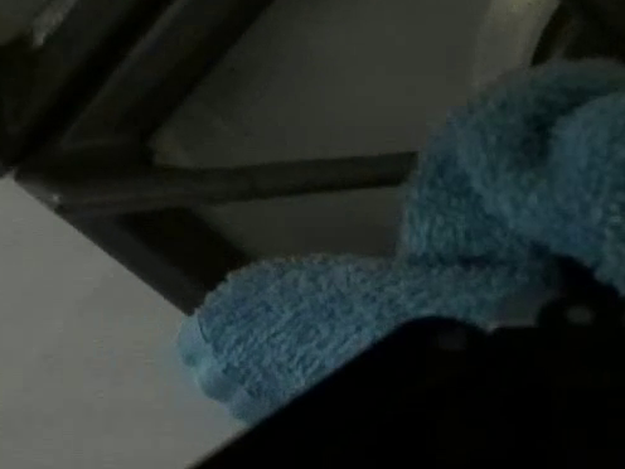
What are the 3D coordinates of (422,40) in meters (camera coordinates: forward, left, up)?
(0.239, -0.029, 0.051)

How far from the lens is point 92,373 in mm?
285

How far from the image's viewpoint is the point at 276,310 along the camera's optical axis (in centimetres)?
17.1

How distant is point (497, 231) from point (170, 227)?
0.403 ft

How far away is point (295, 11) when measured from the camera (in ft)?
0.79

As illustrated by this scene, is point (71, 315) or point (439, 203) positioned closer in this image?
point (439, 203)

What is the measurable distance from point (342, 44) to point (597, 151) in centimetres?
11.3

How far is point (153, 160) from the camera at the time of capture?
9.56 inches

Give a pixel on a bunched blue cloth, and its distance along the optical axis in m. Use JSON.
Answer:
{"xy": [552, 168], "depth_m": 0.151}

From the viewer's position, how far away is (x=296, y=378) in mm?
168

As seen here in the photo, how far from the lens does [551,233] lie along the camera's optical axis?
0.482ft

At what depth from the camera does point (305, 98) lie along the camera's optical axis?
0.817 ft

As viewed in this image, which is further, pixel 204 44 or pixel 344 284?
pixel 204 44

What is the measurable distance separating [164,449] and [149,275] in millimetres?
62

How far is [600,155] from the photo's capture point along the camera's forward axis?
0.14 m

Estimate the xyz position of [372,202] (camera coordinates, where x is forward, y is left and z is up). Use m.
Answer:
(0.253, -0.017, 0.009)

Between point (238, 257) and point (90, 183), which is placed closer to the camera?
point (90, 183)

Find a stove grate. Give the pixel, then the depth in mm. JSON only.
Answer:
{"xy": [306, 180], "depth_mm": 213}

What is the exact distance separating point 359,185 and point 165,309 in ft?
0.28
